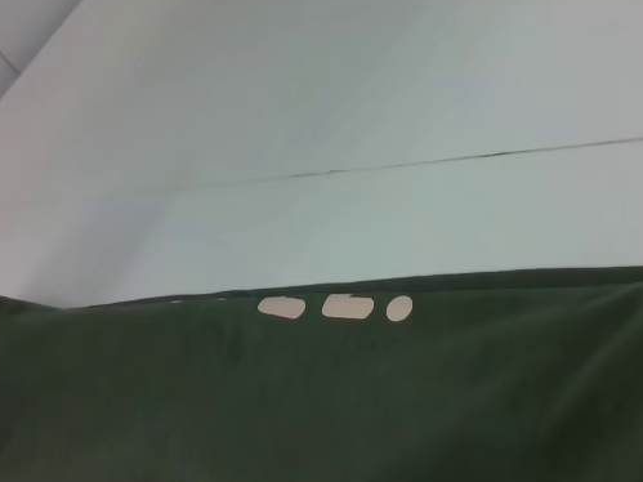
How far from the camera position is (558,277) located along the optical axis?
336mm

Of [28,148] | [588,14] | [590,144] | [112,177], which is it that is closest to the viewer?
[590,144]

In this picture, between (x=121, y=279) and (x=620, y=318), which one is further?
(x=121, y=279)

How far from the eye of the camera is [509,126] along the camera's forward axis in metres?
0.436

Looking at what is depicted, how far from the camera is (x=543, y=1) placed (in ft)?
1.633

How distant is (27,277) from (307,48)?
0.285 meters

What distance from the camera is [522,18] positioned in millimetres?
498

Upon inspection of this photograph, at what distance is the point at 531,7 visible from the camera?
501 mm

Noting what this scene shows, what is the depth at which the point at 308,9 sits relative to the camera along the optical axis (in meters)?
0.672

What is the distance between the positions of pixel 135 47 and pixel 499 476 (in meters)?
0.683

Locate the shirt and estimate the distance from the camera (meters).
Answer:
(331,440), 0.318 meters

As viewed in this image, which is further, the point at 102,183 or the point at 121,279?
the point at 102,183

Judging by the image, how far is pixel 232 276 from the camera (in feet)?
1.571

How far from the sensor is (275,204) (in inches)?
19.92

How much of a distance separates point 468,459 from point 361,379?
0.222 ft

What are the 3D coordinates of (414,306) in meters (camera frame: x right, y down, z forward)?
(0.042, 0.029, 0.350)

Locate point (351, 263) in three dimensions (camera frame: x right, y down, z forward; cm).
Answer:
(1.6, 1.2, 42.9)

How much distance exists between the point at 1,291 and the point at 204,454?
0.344m
